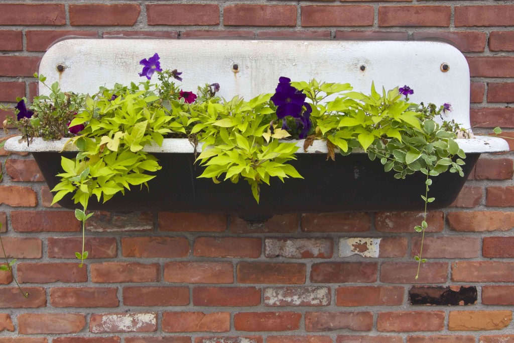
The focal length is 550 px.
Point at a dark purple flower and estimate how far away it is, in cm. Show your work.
Pixel: (287, 99)
Edge pixels: (281, 76), (292, 116)
Size in the image = √((292 − 281)² + (116 − 76)²) = 41 px
True size ≈ 9.0 cm
Distance from the camera = focal length × true size ÷ size in the image = 550 × 9.0 ÷ 41 = 120.7 cm
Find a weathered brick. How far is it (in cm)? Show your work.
Pixel: (337, 15)
Edge pixels: (295, 15), (373, 15)
Size in the image = 373 − 295 = 78 px
True size ≈ 21.6 cm
Distance from the camera = focal length × true size ÷ size in the image = 550 × 21.6 ÷ 78 = 152.3 cm
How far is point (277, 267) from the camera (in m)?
1.561
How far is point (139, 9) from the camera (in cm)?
150.0
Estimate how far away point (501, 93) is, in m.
1.519
